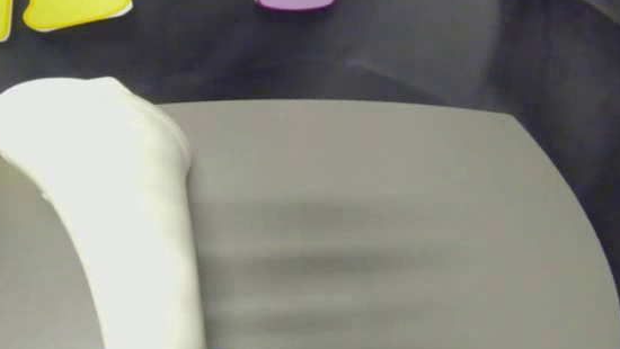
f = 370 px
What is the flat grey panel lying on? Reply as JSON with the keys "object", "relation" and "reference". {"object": "flat grey panel", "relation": "on", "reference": "dark surface"}
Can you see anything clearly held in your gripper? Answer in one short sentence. No, nothing can be clearly seen held in the gripper.
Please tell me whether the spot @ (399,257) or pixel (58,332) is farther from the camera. spot @ (399,257)
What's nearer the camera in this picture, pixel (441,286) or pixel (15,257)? pixel (15,257)
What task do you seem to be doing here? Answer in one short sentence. The task isn't clear from this view alone.
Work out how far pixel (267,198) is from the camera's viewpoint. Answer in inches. 8.8
